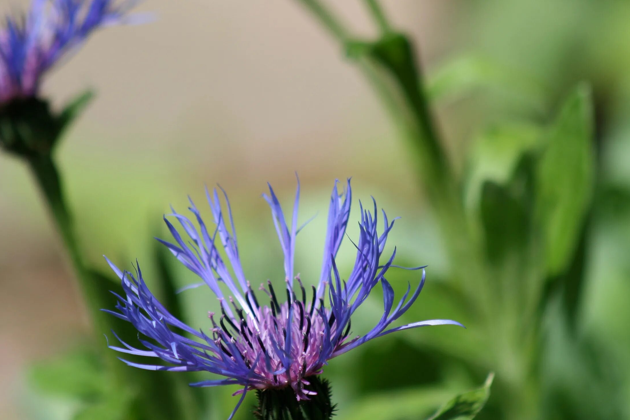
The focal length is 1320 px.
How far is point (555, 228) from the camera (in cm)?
27.8
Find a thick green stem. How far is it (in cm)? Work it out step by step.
Pixel: (64, 228)
Endpoints: (38, 154), (102, 332)
Size in pixels = sqrt((102 - 38)**2 + (332 - 154)**2) = 189 px
Actual size ~ 3.7 cm
Depth = focal length * actual size / size in pixels = 1320 * 3.7 / 189 = 25.8 cm
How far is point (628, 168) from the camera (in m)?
0.353
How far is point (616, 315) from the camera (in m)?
0.342
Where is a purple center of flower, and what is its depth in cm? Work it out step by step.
Pixel: (279, 338)
Endpoints: (212, 332), (341, 344)
Size in pixels = sqrt((341 - 212)**2 + (344 - 332)**2) = 130 px
Actual size ~ 2.0 cm
Depth = focal length * actual size / size in pixels = 1320 * 2.0 / 130 = 20.3 cm
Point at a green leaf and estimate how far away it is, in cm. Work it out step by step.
Pixel: (566, 179)
Endpoints: (554, 274), (581, 85)
Size in pixels = sqrt((581 - 554)**2 + (274 - 85)**2) = 191 px
Actual size ~ 3.9 cm
Depth = focal length * actual size / size in pixels = 1320 * 3.9 / 191 = 27.0 cm
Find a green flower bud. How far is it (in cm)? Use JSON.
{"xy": [295, 412], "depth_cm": 19.7}
